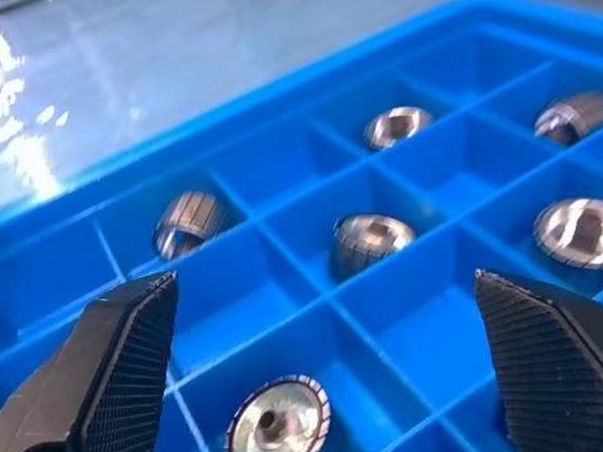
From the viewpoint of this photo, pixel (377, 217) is 21 cm away.
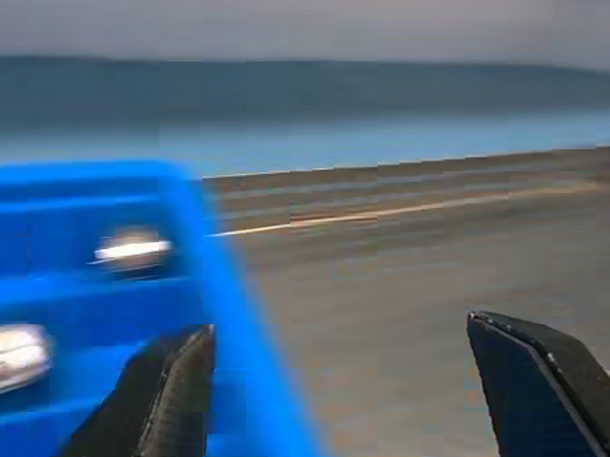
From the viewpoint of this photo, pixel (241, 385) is 18 cm away.
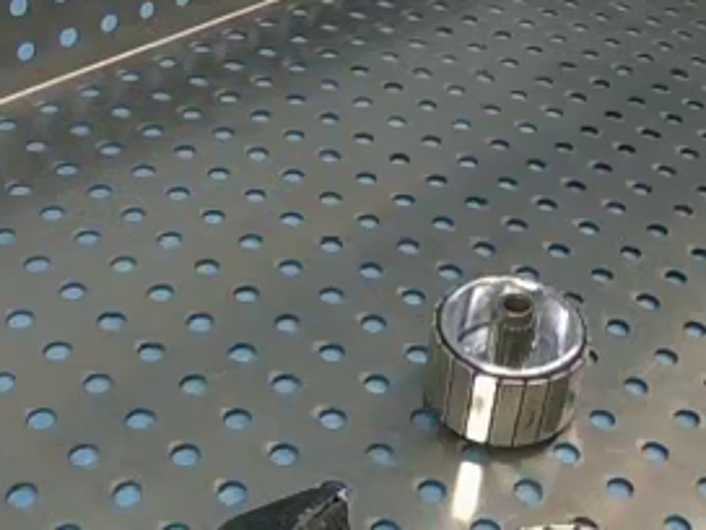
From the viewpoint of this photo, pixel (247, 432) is 23 cm away.
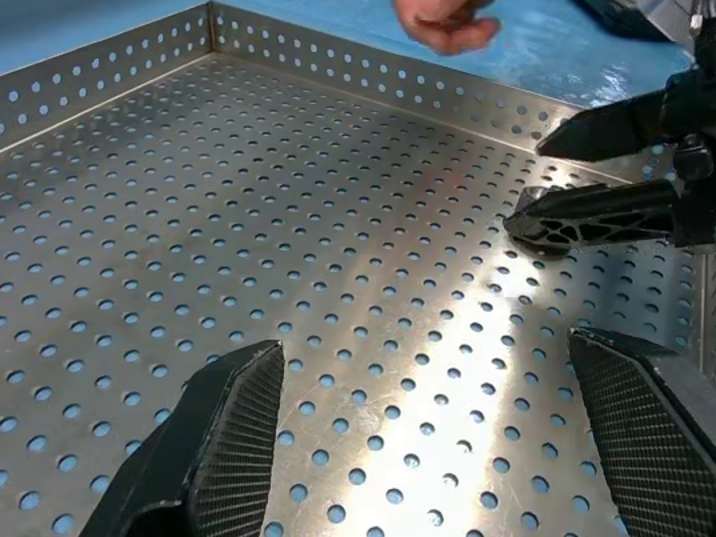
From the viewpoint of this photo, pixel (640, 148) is 26 cm away.
